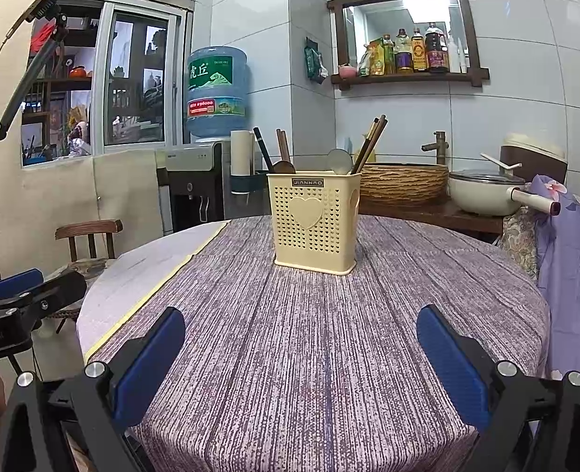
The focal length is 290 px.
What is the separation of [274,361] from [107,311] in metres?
0.248

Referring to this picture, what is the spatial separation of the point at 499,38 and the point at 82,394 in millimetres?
1565

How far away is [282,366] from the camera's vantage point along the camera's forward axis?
24.9 centimetres

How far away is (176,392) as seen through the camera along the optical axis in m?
0.210

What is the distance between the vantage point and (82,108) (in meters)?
2.368

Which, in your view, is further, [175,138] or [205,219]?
[175,138]

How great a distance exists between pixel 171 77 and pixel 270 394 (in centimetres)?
137.7

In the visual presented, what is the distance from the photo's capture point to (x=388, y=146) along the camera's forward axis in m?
1.285

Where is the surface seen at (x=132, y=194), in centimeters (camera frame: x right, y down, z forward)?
(-65.2, -16.5, 106.6)

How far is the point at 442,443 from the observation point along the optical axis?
0.143 metres

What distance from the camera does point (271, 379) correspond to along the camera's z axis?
0.232 m

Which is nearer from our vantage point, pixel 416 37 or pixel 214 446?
pixel 214 446

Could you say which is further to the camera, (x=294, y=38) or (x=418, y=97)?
(x=418, y=97)

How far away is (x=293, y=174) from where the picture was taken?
46.4cm

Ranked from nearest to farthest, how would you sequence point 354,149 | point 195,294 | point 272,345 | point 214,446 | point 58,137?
point 214,446, point 272,345, point 195,294, point 354,149, point 58,137

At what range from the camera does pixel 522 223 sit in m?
0.667

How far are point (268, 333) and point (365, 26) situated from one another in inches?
59.64

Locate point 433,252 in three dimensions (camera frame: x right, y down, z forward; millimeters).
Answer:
(275, 33, 511)

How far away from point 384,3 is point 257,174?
1.119m

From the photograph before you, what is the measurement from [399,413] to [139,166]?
4.006 feet

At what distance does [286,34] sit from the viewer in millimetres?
995

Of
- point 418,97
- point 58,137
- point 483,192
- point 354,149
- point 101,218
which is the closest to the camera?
point 483,192

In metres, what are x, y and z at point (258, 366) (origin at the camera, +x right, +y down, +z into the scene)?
(-0.029, 0.121, 0.250)
